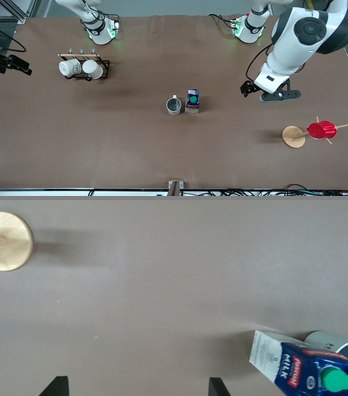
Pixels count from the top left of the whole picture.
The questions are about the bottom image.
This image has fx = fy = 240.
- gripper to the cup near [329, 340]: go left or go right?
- Right.
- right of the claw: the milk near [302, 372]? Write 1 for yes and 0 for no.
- 1
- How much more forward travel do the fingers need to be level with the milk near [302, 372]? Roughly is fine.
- About 7 inches.
